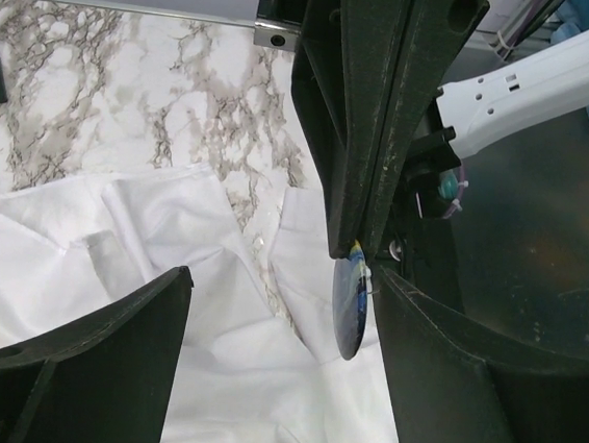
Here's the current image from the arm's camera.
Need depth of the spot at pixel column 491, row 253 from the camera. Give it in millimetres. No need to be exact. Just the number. 527
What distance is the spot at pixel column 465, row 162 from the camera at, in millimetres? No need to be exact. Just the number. 573
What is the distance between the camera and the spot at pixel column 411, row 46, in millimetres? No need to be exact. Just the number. 112
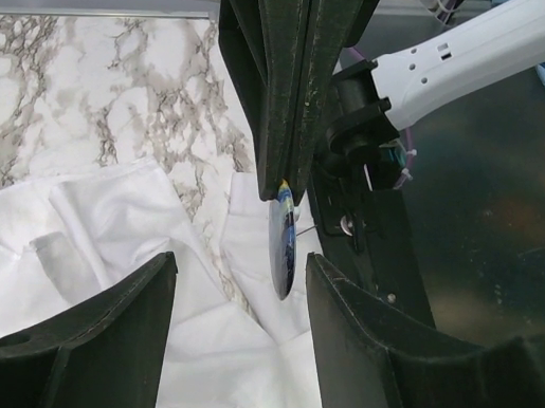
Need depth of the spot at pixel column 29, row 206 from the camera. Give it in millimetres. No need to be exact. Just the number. 443
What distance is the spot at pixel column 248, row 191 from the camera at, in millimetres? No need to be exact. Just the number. 502
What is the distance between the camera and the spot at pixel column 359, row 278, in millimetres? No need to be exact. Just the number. 491
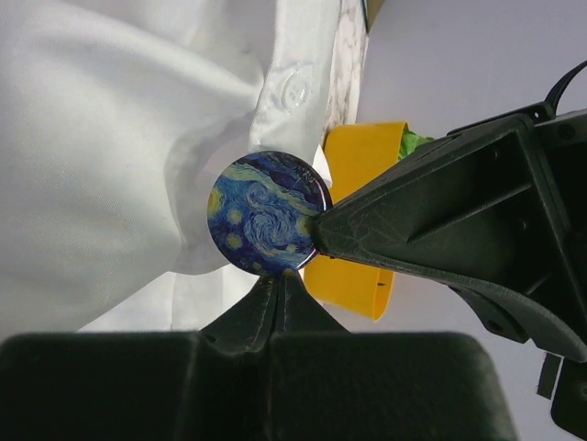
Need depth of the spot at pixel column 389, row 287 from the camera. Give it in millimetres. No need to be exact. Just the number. 673
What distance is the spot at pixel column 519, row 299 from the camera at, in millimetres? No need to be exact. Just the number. 134
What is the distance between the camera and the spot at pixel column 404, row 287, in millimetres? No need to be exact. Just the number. 674
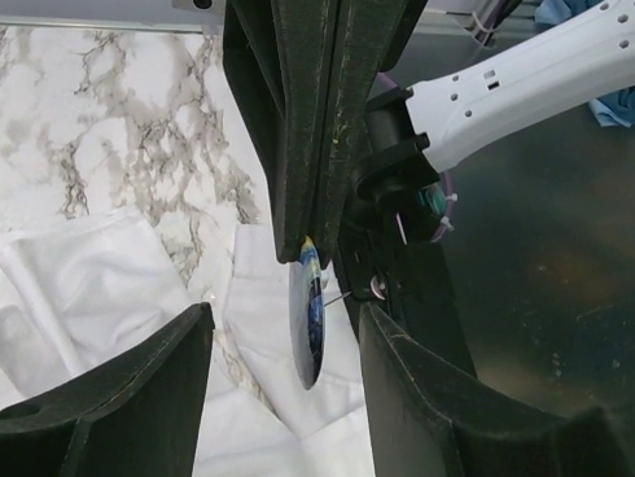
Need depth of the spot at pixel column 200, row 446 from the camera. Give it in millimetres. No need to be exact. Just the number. 383
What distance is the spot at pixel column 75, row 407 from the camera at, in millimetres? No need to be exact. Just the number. 75
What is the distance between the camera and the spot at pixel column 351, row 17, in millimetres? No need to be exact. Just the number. 118
